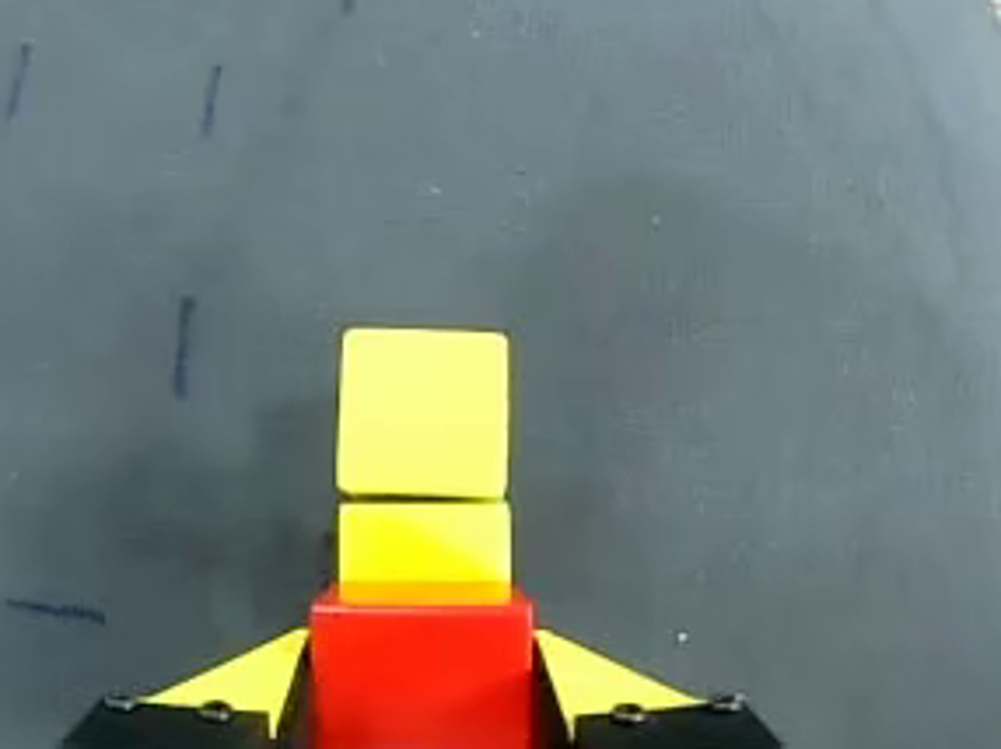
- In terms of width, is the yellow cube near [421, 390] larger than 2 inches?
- no
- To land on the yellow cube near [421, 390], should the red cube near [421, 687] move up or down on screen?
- up
